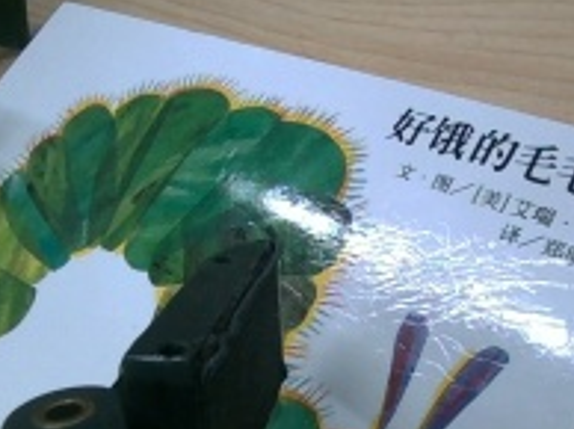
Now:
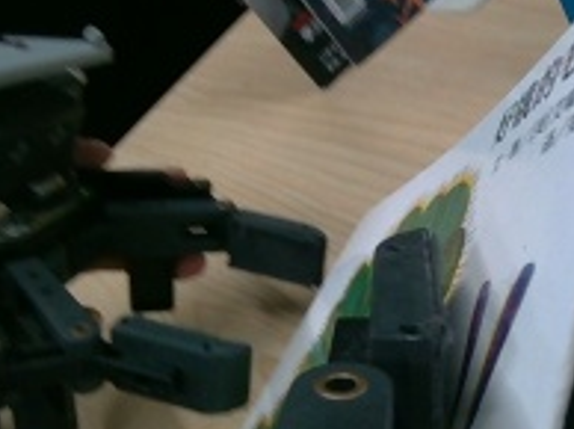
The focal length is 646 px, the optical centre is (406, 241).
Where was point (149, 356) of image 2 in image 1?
moved
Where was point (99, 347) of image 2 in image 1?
moved
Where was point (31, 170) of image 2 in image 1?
out of view
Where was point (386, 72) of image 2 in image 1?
out of view
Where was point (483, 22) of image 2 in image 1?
out of view
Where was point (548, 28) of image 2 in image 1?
out of view
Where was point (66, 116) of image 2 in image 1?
out of view
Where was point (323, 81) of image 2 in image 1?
out of view
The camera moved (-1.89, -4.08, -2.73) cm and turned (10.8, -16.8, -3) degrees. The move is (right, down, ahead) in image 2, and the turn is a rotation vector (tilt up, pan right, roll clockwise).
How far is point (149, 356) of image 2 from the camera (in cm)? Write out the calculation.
Same point in image 1: it moved, so can't triangulate
Depth ≈ 17.8 cm
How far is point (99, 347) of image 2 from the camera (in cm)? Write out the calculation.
Same point in image 1: it moved, so can't triangulate
Depth ≈ 18.0 cm
